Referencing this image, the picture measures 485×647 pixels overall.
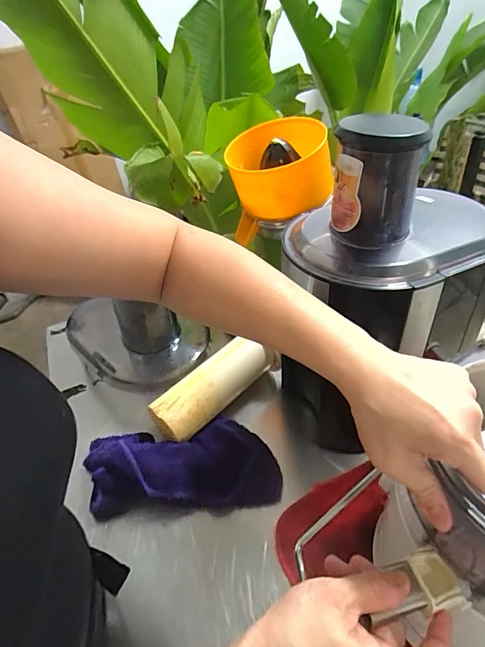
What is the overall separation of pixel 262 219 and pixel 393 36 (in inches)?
51.20

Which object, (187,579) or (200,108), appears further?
(200,108)

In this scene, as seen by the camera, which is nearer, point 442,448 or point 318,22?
point 442,448

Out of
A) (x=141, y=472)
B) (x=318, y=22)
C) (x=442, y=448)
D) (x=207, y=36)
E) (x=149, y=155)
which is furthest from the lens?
(x=318, y=22)

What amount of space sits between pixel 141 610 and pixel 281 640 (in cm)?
26.2

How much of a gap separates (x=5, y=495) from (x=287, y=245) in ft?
1.051

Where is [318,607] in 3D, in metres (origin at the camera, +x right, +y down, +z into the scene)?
(0.047, 0.168, 0.256)

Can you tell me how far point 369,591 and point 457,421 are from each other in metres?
0.122

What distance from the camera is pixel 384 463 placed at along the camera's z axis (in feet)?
0.863

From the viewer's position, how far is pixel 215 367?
22.25 inches

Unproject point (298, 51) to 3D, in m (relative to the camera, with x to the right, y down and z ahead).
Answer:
(0.196, -0.950, 1.301)

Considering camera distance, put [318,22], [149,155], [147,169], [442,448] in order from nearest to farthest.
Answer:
[442,448] < [147,169] < [149,155] < [318,22]

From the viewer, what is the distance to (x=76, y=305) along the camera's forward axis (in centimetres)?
76.1

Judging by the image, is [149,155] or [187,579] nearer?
[187,579]

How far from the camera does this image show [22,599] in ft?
0.754

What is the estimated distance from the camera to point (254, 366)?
601mm

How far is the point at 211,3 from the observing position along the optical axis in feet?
3.095

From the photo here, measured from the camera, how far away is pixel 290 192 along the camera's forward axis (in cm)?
55.9

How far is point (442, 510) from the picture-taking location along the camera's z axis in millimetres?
259

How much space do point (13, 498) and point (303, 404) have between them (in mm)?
423

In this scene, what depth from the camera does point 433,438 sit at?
0.239 metres

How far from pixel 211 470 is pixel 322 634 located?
0.283 metres

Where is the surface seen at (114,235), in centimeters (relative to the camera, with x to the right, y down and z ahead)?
(-8.7, -6.1, 27.8)
